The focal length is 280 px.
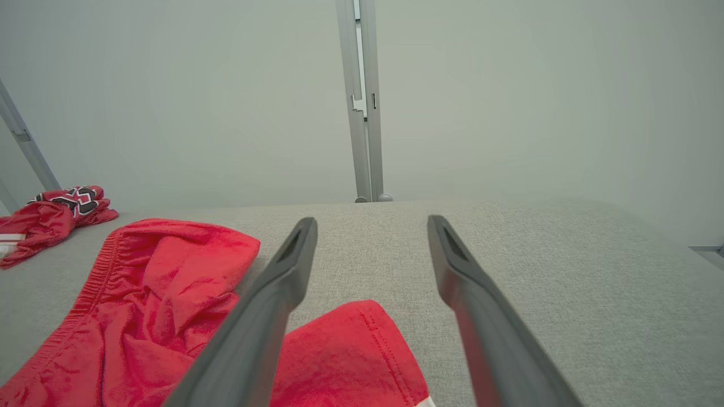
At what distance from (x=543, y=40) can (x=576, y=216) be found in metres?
0.407

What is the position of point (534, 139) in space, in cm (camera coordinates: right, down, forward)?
(41.0, -14.7, 65.5)

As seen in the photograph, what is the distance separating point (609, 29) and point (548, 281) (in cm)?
59.7

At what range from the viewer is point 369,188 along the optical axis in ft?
2.509

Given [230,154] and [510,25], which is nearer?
[510,25]

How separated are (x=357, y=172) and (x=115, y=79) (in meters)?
0.664

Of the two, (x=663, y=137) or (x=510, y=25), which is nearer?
(x=510, y=25)

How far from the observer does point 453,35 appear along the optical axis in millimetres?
582

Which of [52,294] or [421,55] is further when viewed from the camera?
[421,55]

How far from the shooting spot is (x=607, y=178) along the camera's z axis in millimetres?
670

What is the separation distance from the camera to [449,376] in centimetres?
19.8

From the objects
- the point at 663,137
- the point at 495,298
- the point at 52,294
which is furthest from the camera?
the point at 663,137

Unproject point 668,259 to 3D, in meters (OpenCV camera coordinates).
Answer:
(0.339, 0.064, 0.292)

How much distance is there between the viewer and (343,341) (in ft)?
0.603

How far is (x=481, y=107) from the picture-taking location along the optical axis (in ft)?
2.097

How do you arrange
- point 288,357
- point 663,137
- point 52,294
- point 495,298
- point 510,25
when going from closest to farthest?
point 495,298
point 288,357
point 52,294
point 510,25
point 663,137

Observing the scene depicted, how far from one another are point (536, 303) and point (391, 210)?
0.749ft

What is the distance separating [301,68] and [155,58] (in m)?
0.364

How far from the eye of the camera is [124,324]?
22.0 centimetres

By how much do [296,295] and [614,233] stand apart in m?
0.423

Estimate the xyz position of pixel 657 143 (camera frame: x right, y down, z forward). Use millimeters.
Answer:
(688, -135, 618)

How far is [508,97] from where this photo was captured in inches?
24.48

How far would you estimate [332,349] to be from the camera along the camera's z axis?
0.181 m
